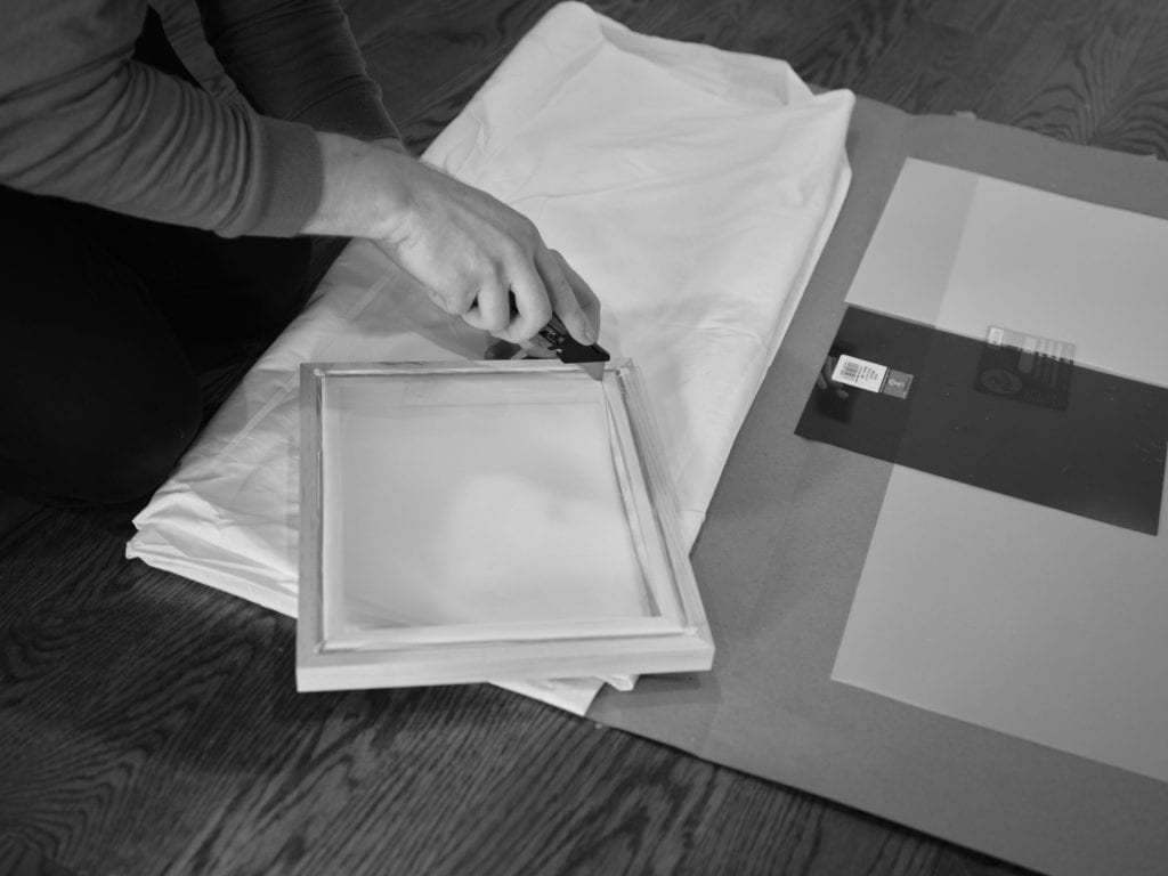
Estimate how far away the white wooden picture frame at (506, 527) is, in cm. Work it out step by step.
Edge pixels: (295, 636), (713, 636)
True span ≈ 36.2 cm
Span in the image = 713 − 295 = 418 px
Focal length ≈ 1170 px
Distance = focal length × true span / span in the image = 1170 × 36.2 / 418 = 101.3 cm
